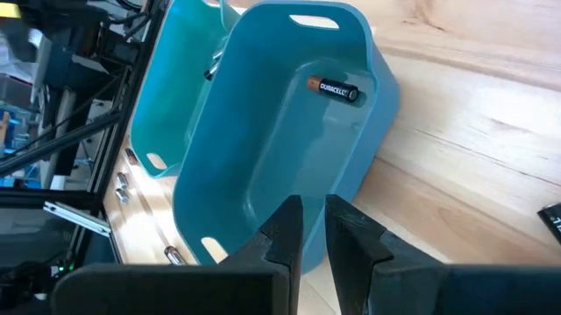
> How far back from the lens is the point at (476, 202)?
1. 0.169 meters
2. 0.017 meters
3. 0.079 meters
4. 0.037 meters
1. 0.169 meters
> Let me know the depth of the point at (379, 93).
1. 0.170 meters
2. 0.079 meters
1. 0.170 meters
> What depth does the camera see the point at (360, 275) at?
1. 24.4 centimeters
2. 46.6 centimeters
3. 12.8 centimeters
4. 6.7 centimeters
4. 6.7 centimeters
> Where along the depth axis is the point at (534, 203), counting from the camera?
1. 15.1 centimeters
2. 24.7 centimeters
1. 15.1 centimeters
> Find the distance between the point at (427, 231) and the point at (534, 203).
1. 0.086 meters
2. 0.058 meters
2. 0.058 meters
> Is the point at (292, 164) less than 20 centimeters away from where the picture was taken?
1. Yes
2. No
2. No
